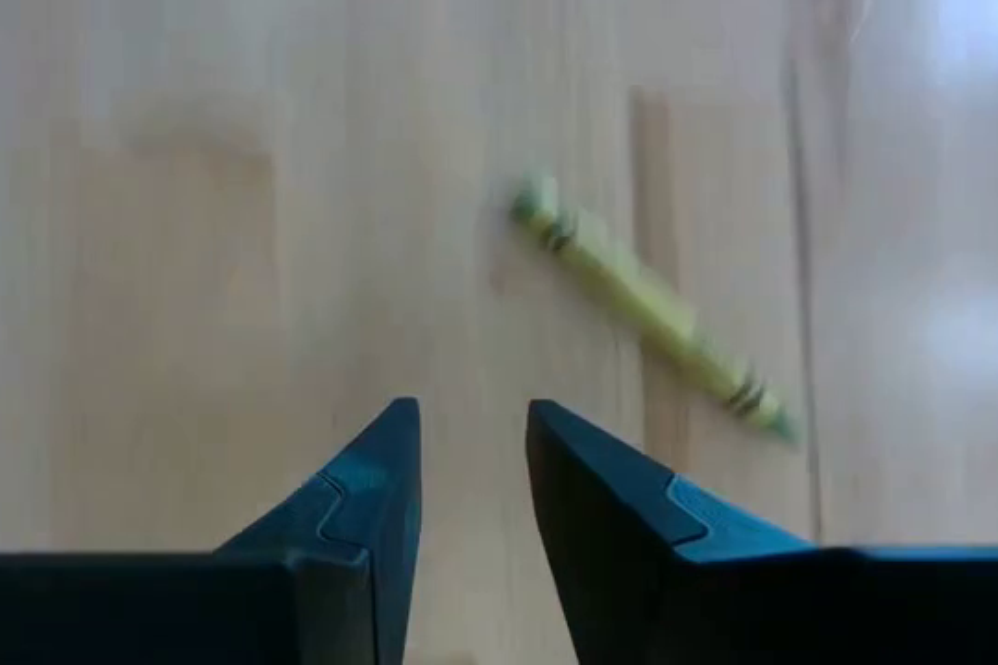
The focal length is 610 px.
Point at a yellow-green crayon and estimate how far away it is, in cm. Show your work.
Position in the image: (621, 279)
Opposite edges: (523, 189), (795, 433)
Size in pixels = √((795 − 523)² + (433 − 189)²) = 365 px
Physical size ≈ 9.3 cm
Depth = focal length × physical size / size in pixels = 610 × 9.3 / 365 = 15.5 cm
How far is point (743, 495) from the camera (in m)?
0.151
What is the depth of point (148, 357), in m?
0.136
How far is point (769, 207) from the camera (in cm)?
15.4
